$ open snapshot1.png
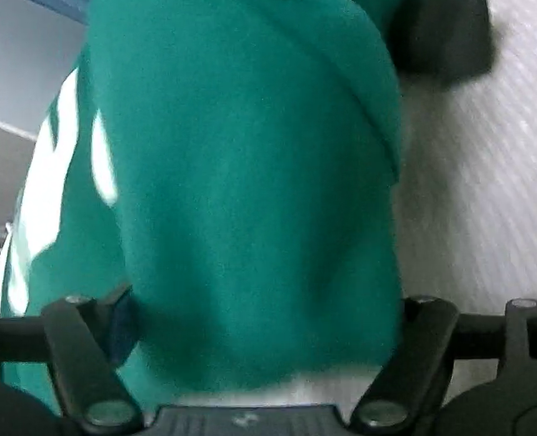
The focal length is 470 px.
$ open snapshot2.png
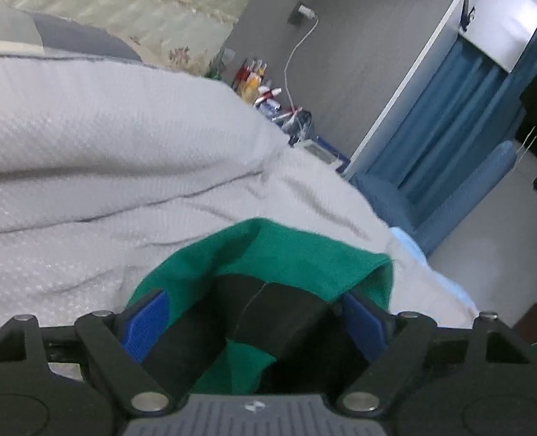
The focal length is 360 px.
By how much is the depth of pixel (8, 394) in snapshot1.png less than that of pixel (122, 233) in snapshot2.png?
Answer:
246 millimetres.
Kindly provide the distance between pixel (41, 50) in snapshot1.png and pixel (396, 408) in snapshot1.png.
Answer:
1638 millimetres.
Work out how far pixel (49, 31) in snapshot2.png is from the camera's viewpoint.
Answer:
360 millimetres.
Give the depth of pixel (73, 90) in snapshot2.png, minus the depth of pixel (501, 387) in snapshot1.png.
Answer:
205 millimetres.
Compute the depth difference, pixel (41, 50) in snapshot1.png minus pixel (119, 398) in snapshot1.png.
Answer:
1299 millimetres.
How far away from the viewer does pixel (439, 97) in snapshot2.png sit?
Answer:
1850 millimetres.
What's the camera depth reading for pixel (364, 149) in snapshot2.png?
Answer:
1319 millimetres.
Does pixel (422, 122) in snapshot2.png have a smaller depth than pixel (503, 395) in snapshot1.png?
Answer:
No.
